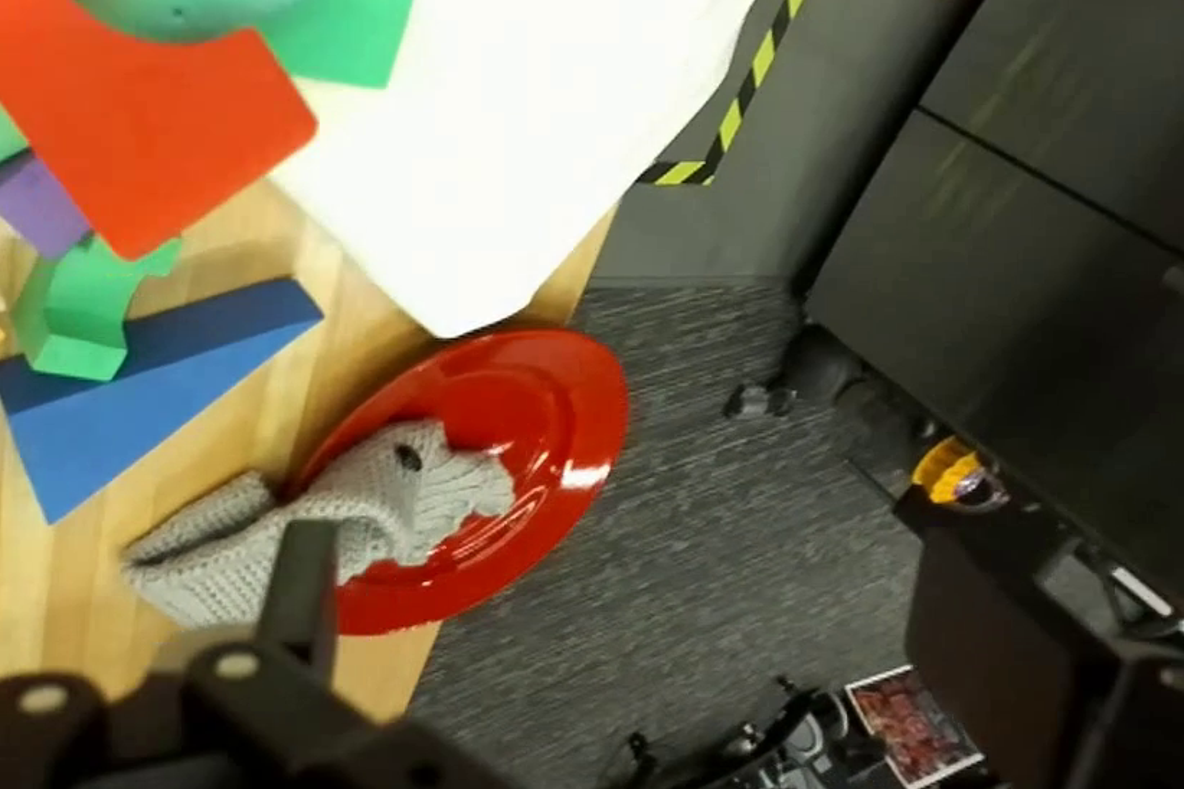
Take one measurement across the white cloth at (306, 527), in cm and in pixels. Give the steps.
Real span ≈ 24.3 cm
Edge pixels: (133, 588), (499, 460)
Apparent span = sqrt((499 - 133)^2 + (588 - 460)^2) = 388 px
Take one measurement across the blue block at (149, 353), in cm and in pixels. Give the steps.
Real span ≈ 12.9 cm
Edge pixels: (15, 450), (239, 289)
Apparent span = sqrt((239 - 15)^2 + (450 - 289)^2) = 276 px
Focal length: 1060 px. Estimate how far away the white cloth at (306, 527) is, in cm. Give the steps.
Depth = focal length * real span / apparent span = 1060 * 24.3 / 388 = 66.4 cm
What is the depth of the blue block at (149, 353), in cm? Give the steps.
Depth = focal length * real span / apparent span = 1060 * 12.9 / 276 = 49.5 cm
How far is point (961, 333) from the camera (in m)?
2.505
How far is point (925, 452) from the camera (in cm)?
304.4
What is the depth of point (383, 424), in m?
0.630
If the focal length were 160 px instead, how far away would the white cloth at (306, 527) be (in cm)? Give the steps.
Depth = focal length * real span / apparent span = 160 * 24.3 / 388 = 10.0 cm
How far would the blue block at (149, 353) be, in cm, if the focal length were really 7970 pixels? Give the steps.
Depth = focal length * real span / apparent span = 7970 * 12.9 / 276 = 372.5 cm
